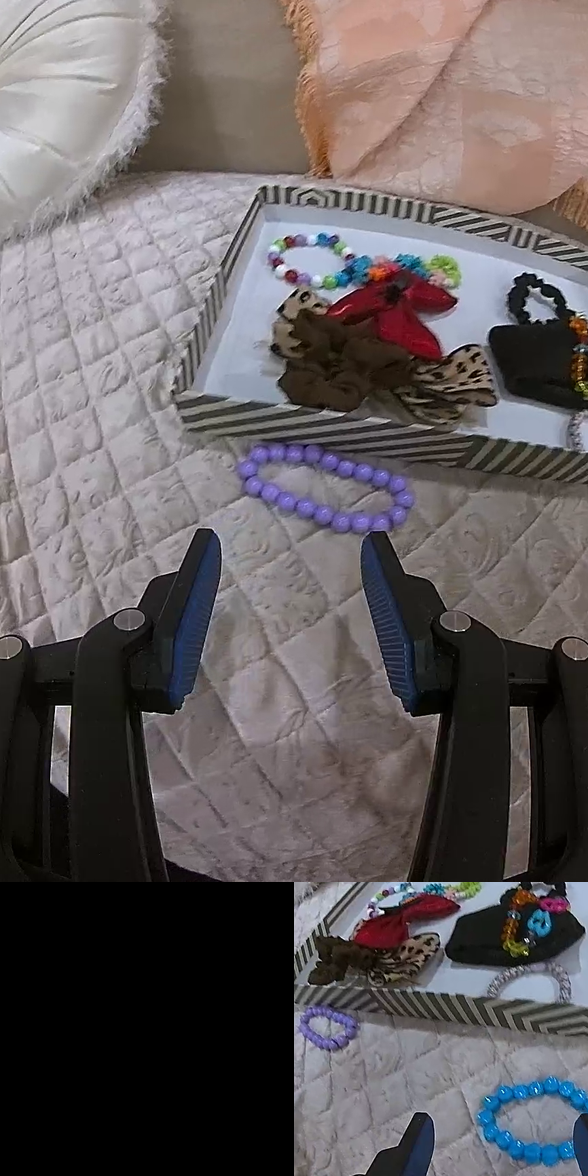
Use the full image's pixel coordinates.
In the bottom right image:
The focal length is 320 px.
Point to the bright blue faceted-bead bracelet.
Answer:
(543, 1123)

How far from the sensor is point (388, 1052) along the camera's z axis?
9.61 inches

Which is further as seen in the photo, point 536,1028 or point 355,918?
point 355,918

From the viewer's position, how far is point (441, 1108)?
0.652 ft

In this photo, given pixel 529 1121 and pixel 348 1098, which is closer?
pixel 529 1121

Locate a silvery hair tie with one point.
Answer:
[533, 982]

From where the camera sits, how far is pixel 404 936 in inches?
11.37

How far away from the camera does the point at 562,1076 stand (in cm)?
18.1

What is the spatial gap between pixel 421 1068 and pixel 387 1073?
0.03 metres

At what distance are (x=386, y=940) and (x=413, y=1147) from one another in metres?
0.22

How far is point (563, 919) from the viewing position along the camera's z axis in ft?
0.66

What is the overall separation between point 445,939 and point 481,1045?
127 millimetres

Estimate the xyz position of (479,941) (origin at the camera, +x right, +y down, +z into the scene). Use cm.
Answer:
(2.9, -6.9, 24.5)

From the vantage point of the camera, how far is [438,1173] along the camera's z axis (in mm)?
173

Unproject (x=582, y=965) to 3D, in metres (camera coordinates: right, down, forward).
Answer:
(0.105, -0.049, 0.221)

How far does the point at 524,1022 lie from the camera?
19.6 cm

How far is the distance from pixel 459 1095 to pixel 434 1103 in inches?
0.68

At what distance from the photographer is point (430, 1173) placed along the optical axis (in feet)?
0.57
